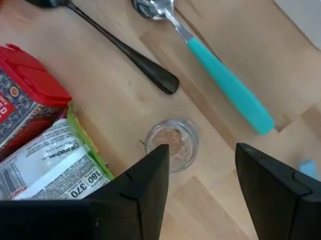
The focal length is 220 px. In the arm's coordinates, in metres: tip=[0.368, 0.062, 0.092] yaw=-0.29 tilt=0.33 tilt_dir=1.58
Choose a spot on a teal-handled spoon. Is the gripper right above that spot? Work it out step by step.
Teal-handled spoon: pixel (230, 87)
Where the gripper would land: (208, 133)
Gap right in the image ≈ 0.020 m
Gap up in the image ≈ 0.044 m
Image right, in the arm's axes = (cos(yaw), sin(yaw)) = (cos(-0.29), sin(-0.29)) = (0.958, -0.286)
Image up, in the arm's axes = (-sin(yaw), cos(yaw)) = (0.286, 0.958)
Move = gap right * image right + gap up * image up = 0.020 * (0.958, -0.286) + 0.044 * (0.286, 0.958) = (0.032, 0.036) m
New position = tip + move = (0.368, 0.062) + (0.032, 0.036) = (0.400, 0.098) m
Distance to move = sqrt(0.032^2 + 0.036^2) = 0.048 m
Lined up (within 0.02 m)? 0.048 >= 0.02, so no
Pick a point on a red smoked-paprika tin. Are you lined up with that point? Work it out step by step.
Red smoked-paprika tin: pixel (10, 100)
Where the gripper would land: (208, 133)
Gap right in the image ≈ -0.155 m
Gap up in the image ≈ 0.030 m
Image right, in the arm's axes = (cos(yaw), sin(yaw)) = (cos(-0.29), sin(-0.29)) = (0.958, -0.286)
Image up, in the arm's axes = (-sin(yaw), cos(yaw)) = (0.286, 0.958)
Move = gap right * image right + gap up * image up = -0.155 * (0.958, -0.286) + 0.030 * (0.286, 0.958) = (-0.140, 0.073) m
New position = tip + move = (0.368, 0.062) + (-0.140, 0.073) = (0.228, 0.135) m
Distance to move = sqrt((-0.140)^2 + 0.073^2) = 0.158 m
Lined up (within 0.02 m)? 0.158 >= 0.02, so no
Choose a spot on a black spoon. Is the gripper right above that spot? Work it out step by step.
Black spoon: pixel (126, 51)
Where the gripper would land: (208, 133)
Gap right in the image ≈ -0.079 m
Gap up in the image ≈ 0.078 m
Image right, in the arm's axes = (cos(yaw), sin(yaw)) = (cos(-0.29), sin(-0.29)) = (0.958, -0.286)
Image up, in the arm's axes = (-sin(yaw), cos(yaw)) = (0.286, 0.958)
Move = gap right * image right + gap up * image up = -0.079 * (0.958, -0.286) + 0.078 * (0.286, 0.958) = (-0.053, 0.097) m
New position = tip + move = (0.368, 0.062) + (-0.053, 0.097) = (0.315, 0.159) m
Distance to move = sqrt((-0.053)^2 + 0.097^2) = 0.111 m
Lined up (within 0.02 m)? 0.111 >= 0.02, so no
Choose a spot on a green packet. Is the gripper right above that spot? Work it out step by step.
Green packet: pixel (54, 169)
Where the gripper would land: (208, 133)
Gap right in the image ≈ -0.123 m
Gap up in the image ≈ -0.026 m
Image right, in the arm's axes = (cos(yaw), sin(yaw)) = (cos(-0.29), sin(-0.29)) = (0.958, -0.286)
Image up, in the arm's axes = (-sin(yaw), cos(yaw)) = (0.286, 0.958)
Move = gap right * image right + gap up * image up = -0.123 * (0.958, -0.286) + (-0.026) * (0.286, 0.958) = (-0.125, 0.010) m
New position = tip + move = (0.368, 0.062) + (-0.125, 0.010) = (0.243, 0.072) m
Distance to move = sqrt((-0.125)^2 + 0.010^2) = 0.125 m
Lined up (within 0.02 m)? 0.125 >= 0.02, so no
